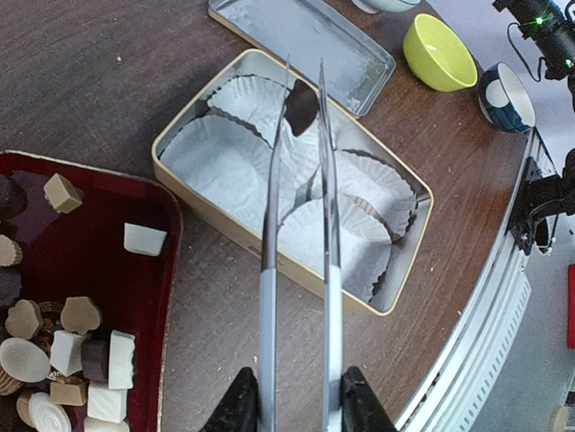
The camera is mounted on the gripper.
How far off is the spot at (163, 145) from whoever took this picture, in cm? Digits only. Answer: 17.4
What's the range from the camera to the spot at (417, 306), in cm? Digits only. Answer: 27.1
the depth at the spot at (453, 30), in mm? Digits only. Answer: 437
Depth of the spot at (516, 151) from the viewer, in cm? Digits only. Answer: 42.3
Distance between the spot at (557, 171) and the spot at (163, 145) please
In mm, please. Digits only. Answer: 756
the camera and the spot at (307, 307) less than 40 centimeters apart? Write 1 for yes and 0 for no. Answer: 1
